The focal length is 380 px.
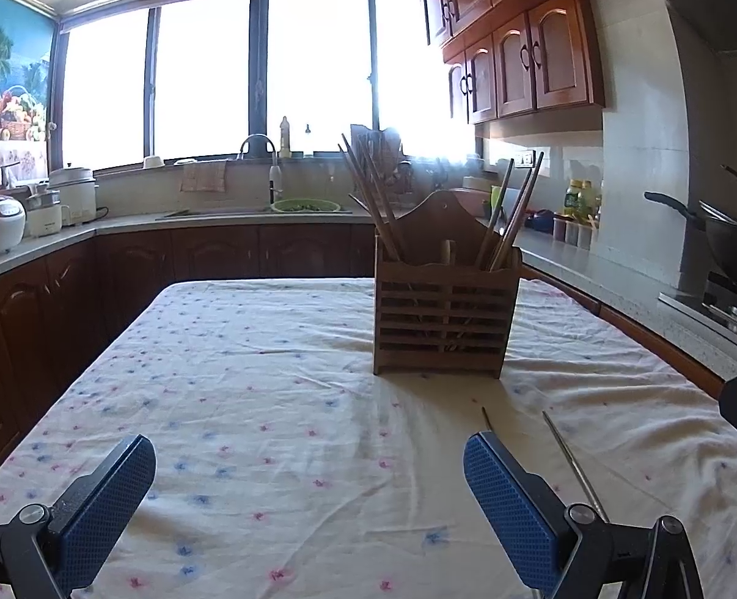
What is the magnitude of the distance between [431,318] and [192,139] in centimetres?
205.3

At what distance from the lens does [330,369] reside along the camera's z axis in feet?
1.254

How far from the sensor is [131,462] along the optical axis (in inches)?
3.05

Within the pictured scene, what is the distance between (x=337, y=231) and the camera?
4.687 ft

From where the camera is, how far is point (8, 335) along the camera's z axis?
27.67 inches

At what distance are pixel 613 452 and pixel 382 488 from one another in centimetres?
21.4

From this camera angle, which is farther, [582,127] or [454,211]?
[582,127]

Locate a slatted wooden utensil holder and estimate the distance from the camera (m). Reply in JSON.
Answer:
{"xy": [447, 311], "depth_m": 0.364}

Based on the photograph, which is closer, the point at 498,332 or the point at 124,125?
the point at 498,332

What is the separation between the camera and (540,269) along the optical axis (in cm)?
82.5

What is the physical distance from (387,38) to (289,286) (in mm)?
2000

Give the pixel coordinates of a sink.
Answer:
(227, 212)

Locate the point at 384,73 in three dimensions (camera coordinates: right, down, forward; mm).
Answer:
(142, -1329, 1942)

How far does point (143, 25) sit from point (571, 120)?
7.638 ft

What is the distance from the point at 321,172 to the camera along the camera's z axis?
1858mm

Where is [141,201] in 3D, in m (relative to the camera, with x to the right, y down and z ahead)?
(-1.193, -0.556, 1.718)

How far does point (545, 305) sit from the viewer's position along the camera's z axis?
0.642m

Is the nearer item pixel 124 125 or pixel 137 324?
pixel 137 324

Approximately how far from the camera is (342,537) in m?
0.186
